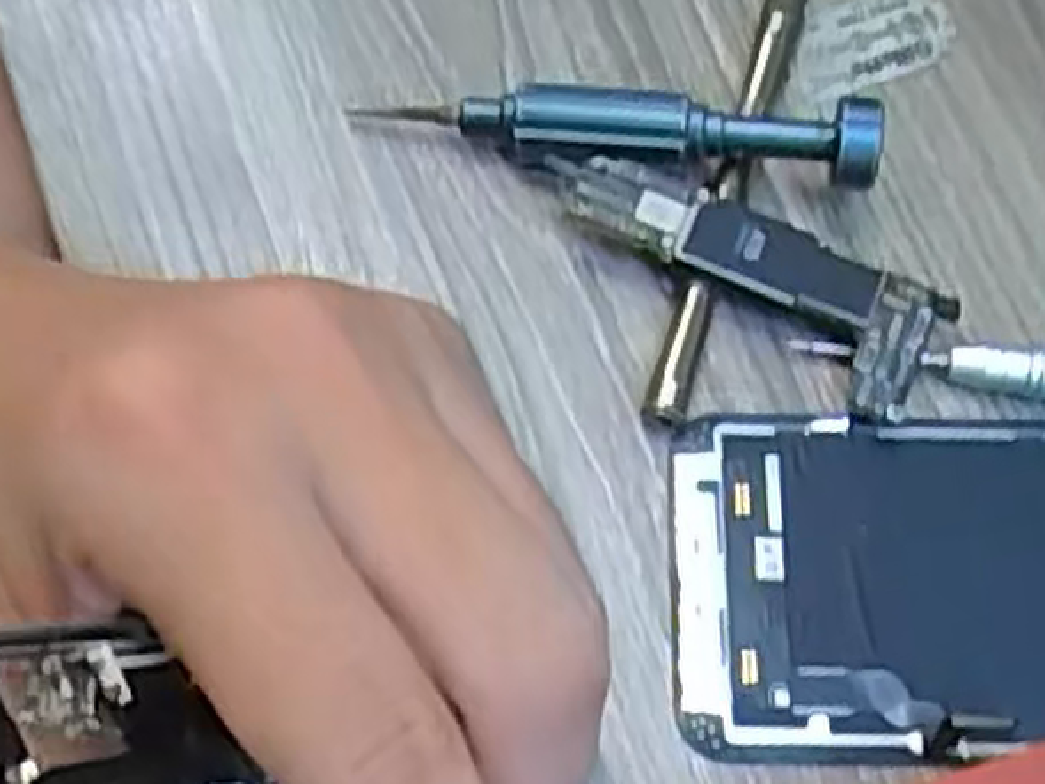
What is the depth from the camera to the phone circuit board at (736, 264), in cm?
27.0
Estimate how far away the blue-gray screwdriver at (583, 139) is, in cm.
27.8
